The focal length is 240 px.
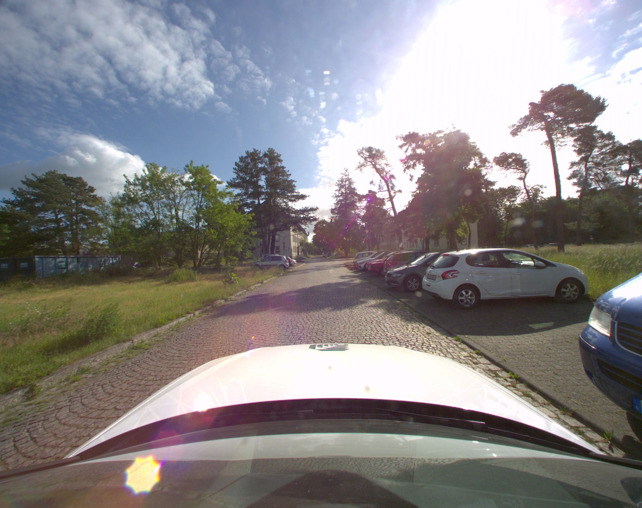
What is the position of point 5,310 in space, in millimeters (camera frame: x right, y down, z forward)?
(-10361, 1846, 7787)

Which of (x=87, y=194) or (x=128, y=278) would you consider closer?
(x=128, y=278)

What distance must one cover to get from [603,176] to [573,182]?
445 cm

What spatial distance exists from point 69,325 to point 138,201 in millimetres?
20189

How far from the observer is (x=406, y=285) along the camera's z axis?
894 centimetres

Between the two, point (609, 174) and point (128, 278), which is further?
point (609, 174)

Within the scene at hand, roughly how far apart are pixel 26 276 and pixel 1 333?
1365cm

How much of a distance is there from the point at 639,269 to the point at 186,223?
81.2ft

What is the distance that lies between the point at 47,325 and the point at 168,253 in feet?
65.5

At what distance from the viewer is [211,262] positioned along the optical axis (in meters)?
21.7

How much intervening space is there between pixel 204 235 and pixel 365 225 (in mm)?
42100

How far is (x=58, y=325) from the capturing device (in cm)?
487

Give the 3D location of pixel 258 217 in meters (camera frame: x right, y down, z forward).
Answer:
(-12.05, -6.24, 43.16)

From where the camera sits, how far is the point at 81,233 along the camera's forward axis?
4529cm

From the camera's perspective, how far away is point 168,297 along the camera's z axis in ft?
28.2

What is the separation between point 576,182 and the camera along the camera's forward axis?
47.2 meters

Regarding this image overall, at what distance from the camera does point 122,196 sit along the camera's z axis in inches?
882

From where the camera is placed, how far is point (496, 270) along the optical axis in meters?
6.06

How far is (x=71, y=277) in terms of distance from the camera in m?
15.2

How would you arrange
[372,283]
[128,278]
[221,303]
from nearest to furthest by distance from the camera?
[221,303], [372,283], [128,278]

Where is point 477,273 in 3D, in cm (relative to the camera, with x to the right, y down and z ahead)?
(384, 52, 607)

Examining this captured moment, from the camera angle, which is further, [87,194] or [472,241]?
[472,241]

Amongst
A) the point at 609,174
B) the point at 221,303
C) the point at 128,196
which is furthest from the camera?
the point at 609,174
